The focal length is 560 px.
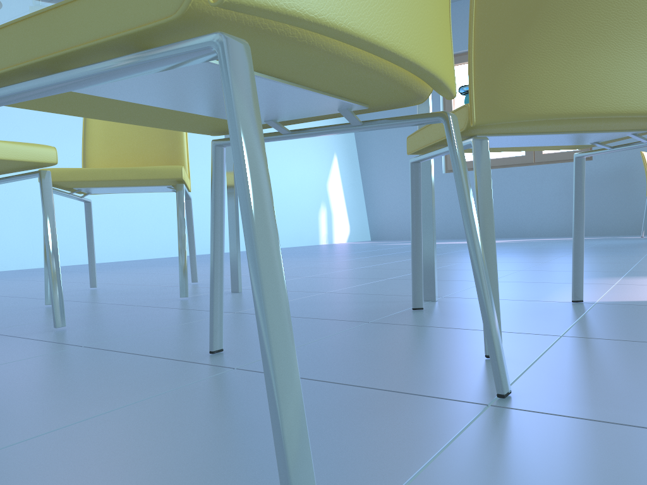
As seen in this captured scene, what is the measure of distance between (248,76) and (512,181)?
5691 mm

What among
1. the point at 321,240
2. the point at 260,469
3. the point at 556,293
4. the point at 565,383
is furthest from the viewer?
the point at 321,240

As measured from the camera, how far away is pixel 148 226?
410 cm

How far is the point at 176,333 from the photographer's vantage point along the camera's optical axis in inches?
41.9

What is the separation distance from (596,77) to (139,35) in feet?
2.19

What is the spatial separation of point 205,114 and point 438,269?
169cm

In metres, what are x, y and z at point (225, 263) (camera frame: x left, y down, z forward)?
(0.56, 0.12, 3.19)

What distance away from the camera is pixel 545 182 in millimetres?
5493

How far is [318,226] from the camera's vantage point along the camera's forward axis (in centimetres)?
576

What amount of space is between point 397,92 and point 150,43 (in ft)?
0.90

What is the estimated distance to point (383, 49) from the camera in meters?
0.46

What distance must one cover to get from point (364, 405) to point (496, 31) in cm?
56

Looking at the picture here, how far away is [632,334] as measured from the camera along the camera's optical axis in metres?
0.90

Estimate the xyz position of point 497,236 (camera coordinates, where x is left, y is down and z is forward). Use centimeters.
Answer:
(-179, -6, 577)

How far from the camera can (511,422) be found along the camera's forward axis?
530 millimetres

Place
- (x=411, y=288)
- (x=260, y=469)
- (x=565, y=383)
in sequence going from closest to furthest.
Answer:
(x=260, y=469) < (x=565, y=383) < (x=411, y=288)

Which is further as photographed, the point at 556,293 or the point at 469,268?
the point at 469,268

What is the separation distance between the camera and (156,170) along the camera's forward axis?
1.57 metres

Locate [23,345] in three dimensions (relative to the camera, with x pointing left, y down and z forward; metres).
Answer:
(0.54, 0.18, 1.00)

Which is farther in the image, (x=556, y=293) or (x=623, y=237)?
(x=623, y=237)

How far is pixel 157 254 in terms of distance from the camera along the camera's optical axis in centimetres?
416

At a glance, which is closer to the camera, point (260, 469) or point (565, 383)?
point (260, 469)

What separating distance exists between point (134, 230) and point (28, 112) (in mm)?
1021
